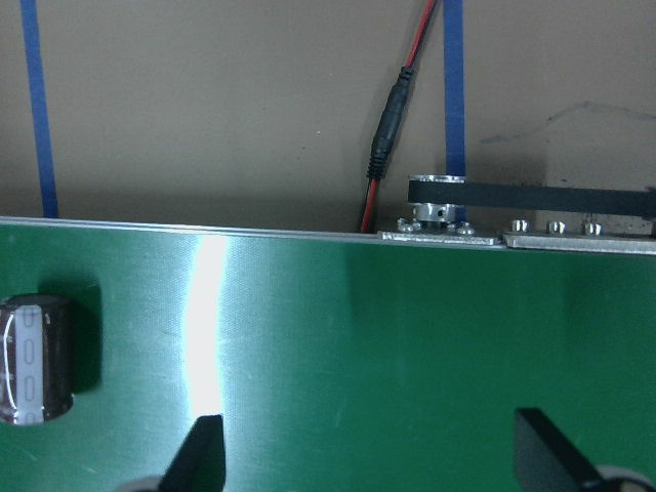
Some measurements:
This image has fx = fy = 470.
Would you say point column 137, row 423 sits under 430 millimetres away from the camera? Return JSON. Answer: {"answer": true}
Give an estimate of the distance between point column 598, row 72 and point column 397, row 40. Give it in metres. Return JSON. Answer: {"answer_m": 0.105}
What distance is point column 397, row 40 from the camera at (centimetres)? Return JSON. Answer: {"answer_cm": 25.3}
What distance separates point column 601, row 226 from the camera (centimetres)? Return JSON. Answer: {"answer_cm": 19.5}
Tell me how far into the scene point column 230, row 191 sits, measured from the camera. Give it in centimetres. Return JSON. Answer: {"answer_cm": 27.6}
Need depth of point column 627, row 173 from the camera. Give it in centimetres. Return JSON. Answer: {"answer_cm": 24.7}
